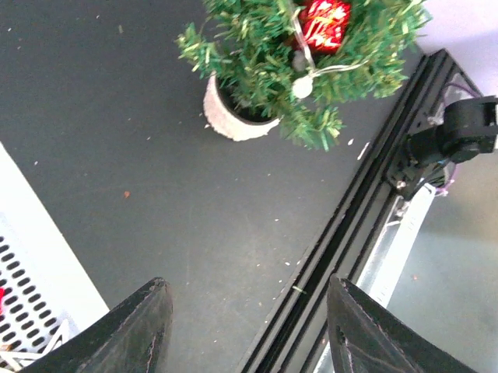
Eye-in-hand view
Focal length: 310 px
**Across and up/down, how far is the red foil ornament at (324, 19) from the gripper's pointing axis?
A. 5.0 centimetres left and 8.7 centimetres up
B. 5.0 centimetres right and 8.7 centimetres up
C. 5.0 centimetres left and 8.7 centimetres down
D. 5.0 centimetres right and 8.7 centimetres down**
B

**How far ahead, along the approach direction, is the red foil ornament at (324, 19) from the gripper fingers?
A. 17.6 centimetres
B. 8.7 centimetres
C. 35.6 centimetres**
A

